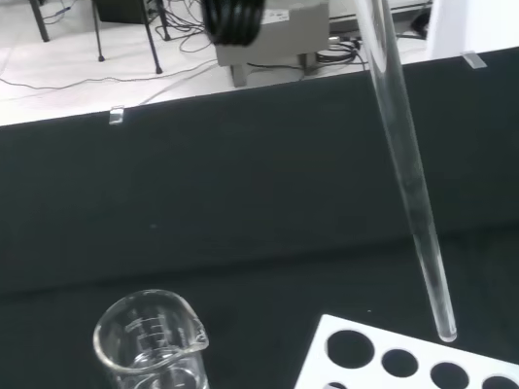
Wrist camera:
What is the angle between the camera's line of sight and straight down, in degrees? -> 51 degrees.
